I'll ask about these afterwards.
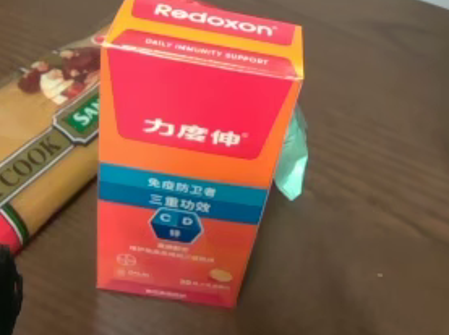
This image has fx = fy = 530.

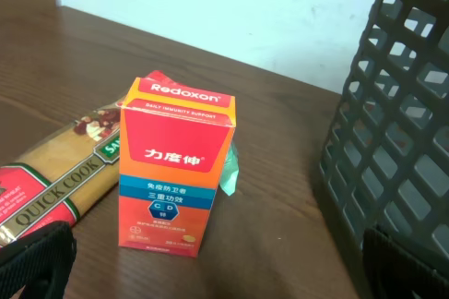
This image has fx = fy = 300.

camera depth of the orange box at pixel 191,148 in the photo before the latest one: 19.7 centimeters
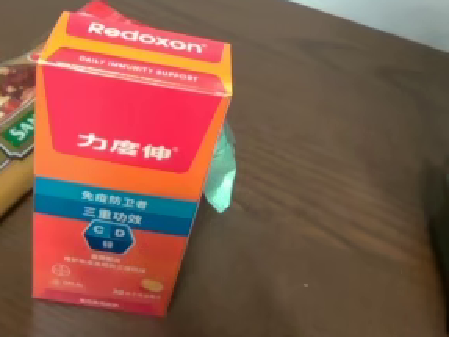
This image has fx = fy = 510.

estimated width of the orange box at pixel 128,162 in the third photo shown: 6.7 centimeters
